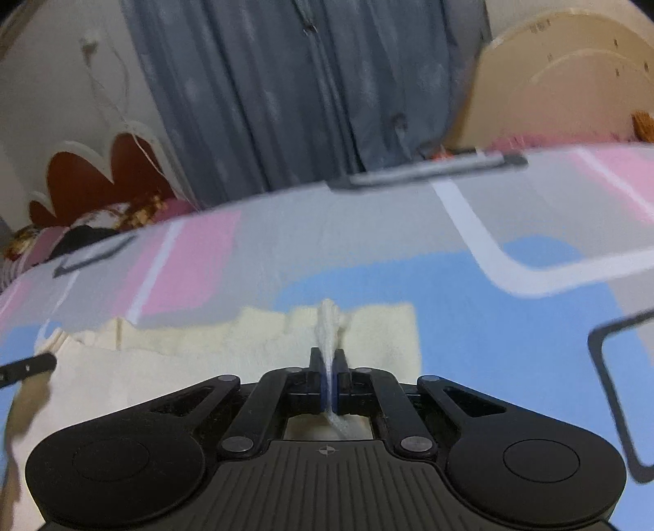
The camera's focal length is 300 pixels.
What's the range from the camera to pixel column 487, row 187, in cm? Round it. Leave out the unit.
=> 27
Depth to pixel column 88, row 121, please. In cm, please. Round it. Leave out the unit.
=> 104
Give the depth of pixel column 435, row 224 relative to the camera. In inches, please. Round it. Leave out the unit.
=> 10
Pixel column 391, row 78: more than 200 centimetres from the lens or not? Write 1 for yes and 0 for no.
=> 0
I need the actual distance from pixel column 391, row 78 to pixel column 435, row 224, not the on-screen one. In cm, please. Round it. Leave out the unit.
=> 89
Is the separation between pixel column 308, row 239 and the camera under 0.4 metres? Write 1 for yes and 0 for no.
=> 1
